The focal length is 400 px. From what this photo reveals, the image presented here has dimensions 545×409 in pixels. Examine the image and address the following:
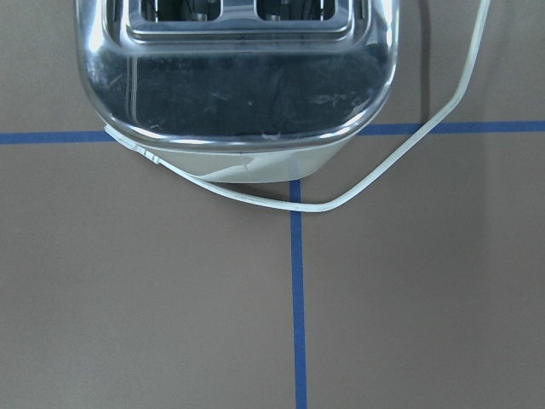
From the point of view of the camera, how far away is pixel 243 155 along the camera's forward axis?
0.197 m

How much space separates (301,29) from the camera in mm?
185

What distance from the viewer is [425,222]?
368 mm

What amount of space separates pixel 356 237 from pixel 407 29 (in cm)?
20.3

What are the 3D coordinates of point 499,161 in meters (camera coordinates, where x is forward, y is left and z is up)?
(0.370, -0.213, 0.042)

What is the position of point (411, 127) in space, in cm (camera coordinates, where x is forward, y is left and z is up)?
(37.0, -13.0, 7.4)

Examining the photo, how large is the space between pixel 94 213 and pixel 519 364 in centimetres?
41.7

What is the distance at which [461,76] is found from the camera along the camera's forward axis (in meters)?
0.366

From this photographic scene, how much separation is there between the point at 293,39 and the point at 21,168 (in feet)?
1.006

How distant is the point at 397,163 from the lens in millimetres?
369

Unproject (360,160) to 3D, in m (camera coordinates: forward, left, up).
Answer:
(0.368, -0.082, 0.042)

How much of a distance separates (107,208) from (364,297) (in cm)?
25.1

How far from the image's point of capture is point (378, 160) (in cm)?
36.8

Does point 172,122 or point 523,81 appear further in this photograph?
point 523,81

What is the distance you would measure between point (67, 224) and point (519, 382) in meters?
0.442

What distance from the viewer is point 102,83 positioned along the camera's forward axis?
183 mm

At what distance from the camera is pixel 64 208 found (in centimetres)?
36.5

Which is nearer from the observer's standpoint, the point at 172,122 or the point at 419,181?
the point at 172,122

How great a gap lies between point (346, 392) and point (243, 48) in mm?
312

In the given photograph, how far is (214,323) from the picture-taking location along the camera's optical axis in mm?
362

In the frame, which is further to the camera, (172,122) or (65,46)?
(65,46)
